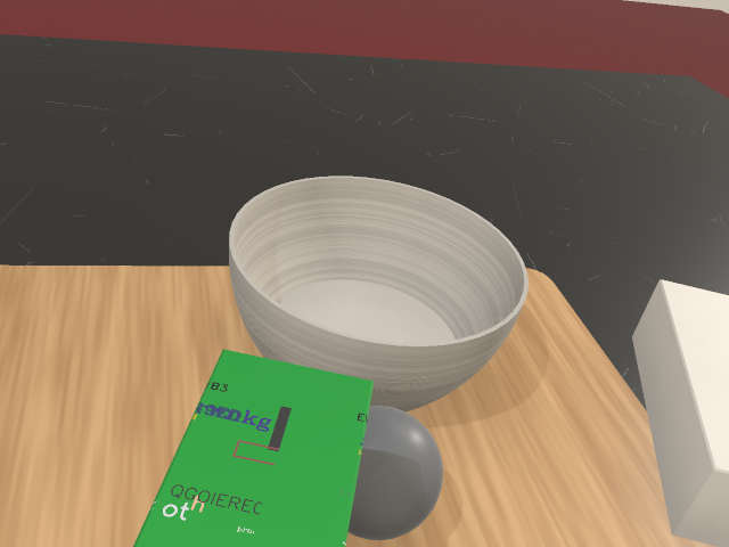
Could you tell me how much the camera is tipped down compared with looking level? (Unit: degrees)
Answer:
approx. 34°
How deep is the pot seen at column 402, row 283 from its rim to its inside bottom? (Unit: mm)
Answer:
approx. 56 mm
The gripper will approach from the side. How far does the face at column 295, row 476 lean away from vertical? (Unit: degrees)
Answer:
approx. 90°
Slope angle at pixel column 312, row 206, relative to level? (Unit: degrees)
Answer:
approx. 81°
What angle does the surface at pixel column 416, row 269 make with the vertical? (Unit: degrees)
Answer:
approx. 27°
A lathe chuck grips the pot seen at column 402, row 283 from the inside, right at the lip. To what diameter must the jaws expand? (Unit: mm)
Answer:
approx. 138 mm
